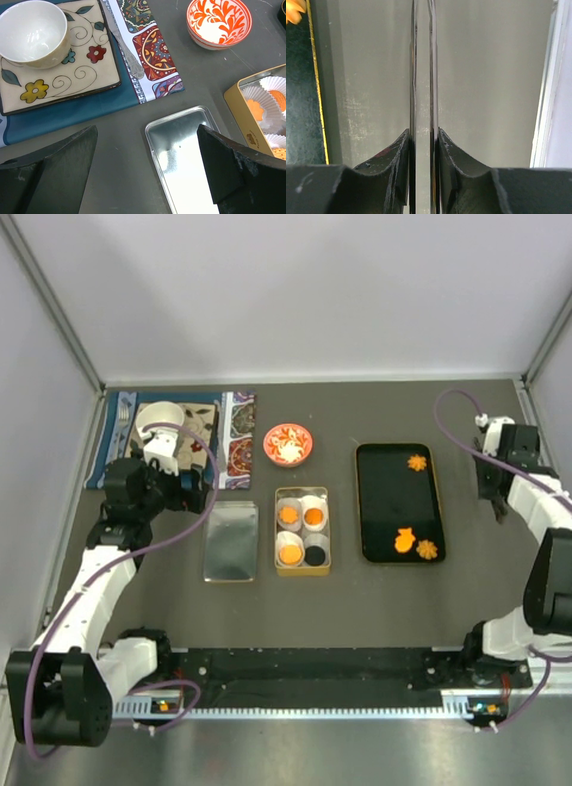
Q: How far off is the point at (x=156, y=154) from the flowered plate at (x=53, y=76) (mm)? Leave out the unit.
A: 232
Q: Give the range difference of the spoon at (x=127, y=51) relative to the point at (x=156, y=154). Measure in mm. Leave out the unit.
A: 52
Q: Between the spoon at (x=127, y=51) and the white bowl at (x=34, y=31), how far is it (mm)? Leave out the unit.
A: 172
